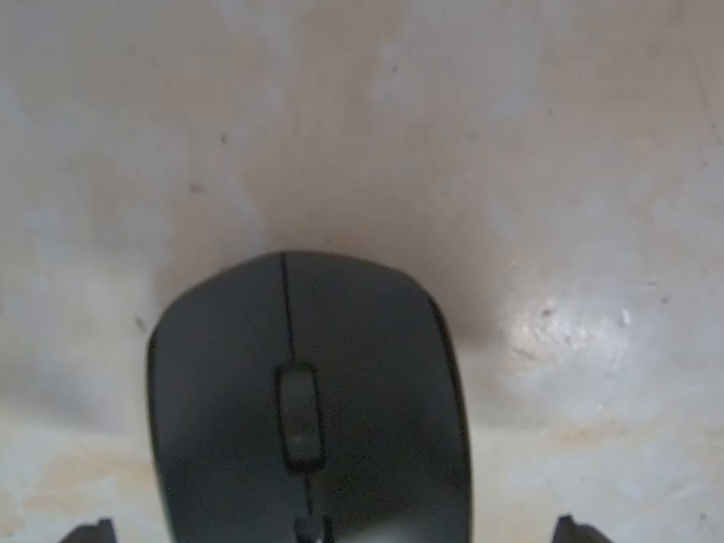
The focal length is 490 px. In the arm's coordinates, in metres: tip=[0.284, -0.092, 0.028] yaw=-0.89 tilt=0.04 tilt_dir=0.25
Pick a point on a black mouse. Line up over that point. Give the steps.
Black mouse: pixel (304, 393)
Going straight down, the gripper lands at: (317, 535)
Gap right in the image: about -0.002 m
Gap up in the image: about 0.034 m
Image right, in the arm's axes = (cos(yaw), sin(yaw)) = (cos(-0.89), sin(-0.89)) = (0.629, -0.777)
Image up, in the arm's axes = (-sin(yaw), cos(yaw)) = (0.777, 0.629)
Move = gap right * image right + gap up * image up = -0.002 * (0.629, -0.777) + 0.034 * (0.777, 0.629) = (0.025, 0.023) m
New position = tip + move = (0.284, -0.092) + (0.025, 0.023) = (0.309, -0.069) m
Length of the move = sqrt(0.025^2 + 0.023^2) = 0.034 m
Lined up before the move (within 0.02 m)? 0.034 >= 0.02, so no
